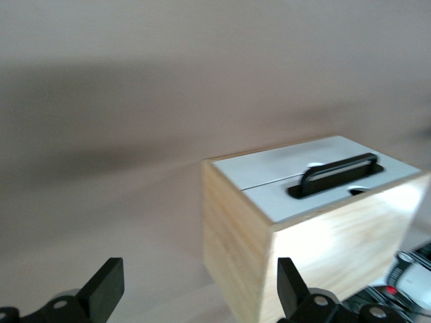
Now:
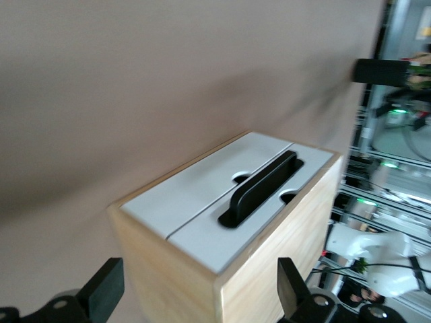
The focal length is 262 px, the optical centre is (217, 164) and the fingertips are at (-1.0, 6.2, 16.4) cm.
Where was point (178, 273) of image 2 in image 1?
[243, 218]
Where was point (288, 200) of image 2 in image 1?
[356, 193]
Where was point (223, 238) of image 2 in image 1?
[287, 202]
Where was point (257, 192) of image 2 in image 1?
[327, 179]
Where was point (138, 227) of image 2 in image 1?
[222, 178]
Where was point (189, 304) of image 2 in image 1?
[244, 248]
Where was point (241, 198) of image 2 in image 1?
[310, 176]
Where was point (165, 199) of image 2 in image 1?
[247, 166]
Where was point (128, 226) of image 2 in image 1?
[214, 176]
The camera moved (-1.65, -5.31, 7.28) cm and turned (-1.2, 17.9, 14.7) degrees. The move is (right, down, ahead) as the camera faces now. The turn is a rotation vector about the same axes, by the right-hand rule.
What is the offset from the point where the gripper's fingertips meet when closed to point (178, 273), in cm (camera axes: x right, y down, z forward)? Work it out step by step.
In image 1: (243, 218)
Lens distortion: small
With the camera's turn undone = (243, 218) rotated by (1.2, -17.9, -14.7) degrees = (174, 215)
Disparity in y = 215 - 273 = -58 px
Pixels from centre = 215 - 164 = 51 px
Depth = (focal length * move down - pixels from centre * move ahead) / disparity = (262 * (-5.31) - 51 * 7.28) / (-58) = (-1391.22 - 371.28) / (-58) = -1762.5 / (-58) = 30.4 cm
Right of the camera = (x - centre x) * depth / focal length = (178 - 217) * 30.4 / 262 = -4.5 cm
Down from the camera = (y - centre y) * depth / focal length = (273 - 164) * 30.4 / 262 = 12.6 cm
Offset = (right, down, depth) - fingertips = (-4.5, 12.6, 30.4) - (-1.0, 6.2, 16.4) = (-3.5, 6.4, 14.0) cm
Would closing now pinch that exact spot? no
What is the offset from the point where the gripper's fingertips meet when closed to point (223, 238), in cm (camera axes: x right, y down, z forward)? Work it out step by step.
In image 1: (287, 202)
Lens distortion: small
With the camera's turn undone = (287, 202) rotated by (1.2, -17.9, -14.7) degrees = (211, 187)
Disparity in y = 187 - 238 = -51 px
Pixels from centre = 187 - 164 = 23 px
Depth = (focal length * move down - pixels from centre * move ahead) / disparity = (262 * (-5.31) - 23 * 7.28) / (-51) = (-1391.22 - 167.44) / (-51) = -1558.66 / (-51) = 30.6 cm
Right of the camera = (x - centre x) * depth / focal length = (223 - 217) * 30.6 / 262 = 0.7 cm
Down from the camera = (y - centre y) * depth / focal length = (238 - 164) * 30.6 / 262 = 8.6 cm
Offset = (right, down, depth) - fingertips = (0.7, 8.6, 30.6) - (-1.0, 6.2, 16.4) = (1.7, 2.4, 14.2) cm
Would closing now pinch that exact spot? no
